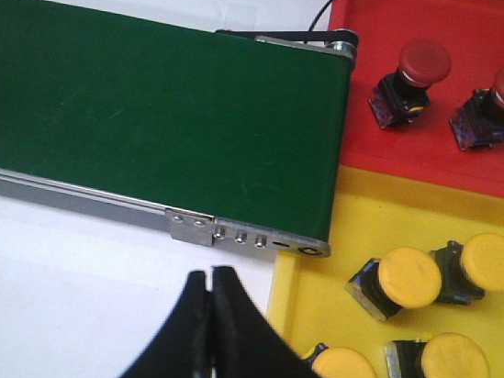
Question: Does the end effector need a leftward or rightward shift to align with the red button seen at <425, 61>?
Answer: Right

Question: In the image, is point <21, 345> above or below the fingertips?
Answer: Below

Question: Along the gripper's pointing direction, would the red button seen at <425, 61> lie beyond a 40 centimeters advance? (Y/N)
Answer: N

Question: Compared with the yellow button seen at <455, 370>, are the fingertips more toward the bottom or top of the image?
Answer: Top

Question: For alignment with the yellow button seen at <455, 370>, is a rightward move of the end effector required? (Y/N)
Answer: Y

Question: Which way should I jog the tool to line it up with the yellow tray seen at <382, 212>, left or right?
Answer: Right

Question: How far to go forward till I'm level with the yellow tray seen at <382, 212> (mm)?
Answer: 245 millimeters

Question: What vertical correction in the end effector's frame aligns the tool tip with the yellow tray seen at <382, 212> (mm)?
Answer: Down by 84 millimeters

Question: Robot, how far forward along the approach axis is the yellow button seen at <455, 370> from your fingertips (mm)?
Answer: 110 millimeters

